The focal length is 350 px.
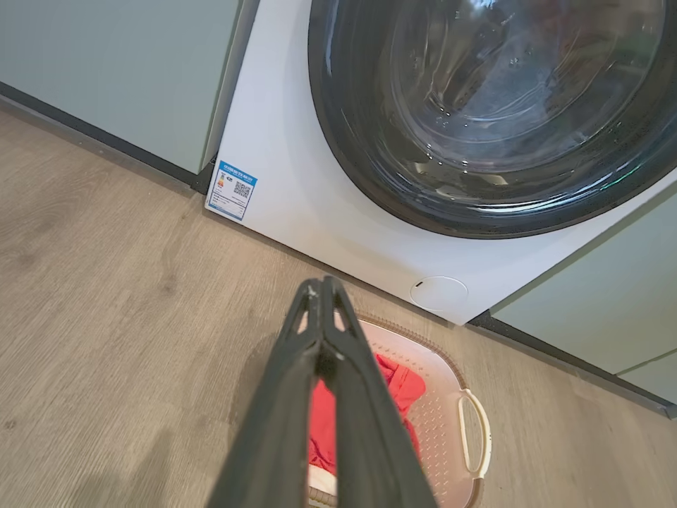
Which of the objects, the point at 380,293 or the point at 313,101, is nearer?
the point at 313,101

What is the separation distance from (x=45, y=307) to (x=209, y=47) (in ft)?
1.370

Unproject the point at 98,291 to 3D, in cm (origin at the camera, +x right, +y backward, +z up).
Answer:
(-35.5, -49.5, -5.6)

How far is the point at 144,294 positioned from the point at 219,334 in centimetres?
13.1

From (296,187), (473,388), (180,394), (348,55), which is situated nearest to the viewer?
(348,55)

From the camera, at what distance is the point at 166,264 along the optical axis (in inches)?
22.49

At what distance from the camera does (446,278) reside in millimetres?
670

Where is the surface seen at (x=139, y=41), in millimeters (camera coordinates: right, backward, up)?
(-273, -449, 292)

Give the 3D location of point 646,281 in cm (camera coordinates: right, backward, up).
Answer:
(56.0, -62.5, -5.0)

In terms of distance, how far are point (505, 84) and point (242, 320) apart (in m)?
0.515

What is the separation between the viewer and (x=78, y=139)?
63.9 centimetres

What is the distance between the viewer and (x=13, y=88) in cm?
53.8

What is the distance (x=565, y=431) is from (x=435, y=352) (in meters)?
0.510

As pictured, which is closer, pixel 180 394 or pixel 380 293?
pixel 180 394

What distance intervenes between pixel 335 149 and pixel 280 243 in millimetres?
288

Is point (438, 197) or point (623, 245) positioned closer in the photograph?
point (438, 197)

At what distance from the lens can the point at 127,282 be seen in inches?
20.64

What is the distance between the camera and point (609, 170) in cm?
44.4

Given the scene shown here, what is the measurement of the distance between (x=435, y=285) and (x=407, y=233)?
0.151 meters

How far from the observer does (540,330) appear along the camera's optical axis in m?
0.771

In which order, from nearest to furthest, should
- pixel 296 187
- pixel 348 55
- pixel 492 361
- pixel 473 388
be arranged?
1. pixel 348 55
2. pixel 296 187
3. pixel 473 388
4. pixel 492 361

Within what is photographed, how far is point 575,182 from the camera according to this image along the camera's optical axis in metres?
0.463

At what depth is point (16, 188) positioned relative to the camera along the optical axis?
529 millimetres
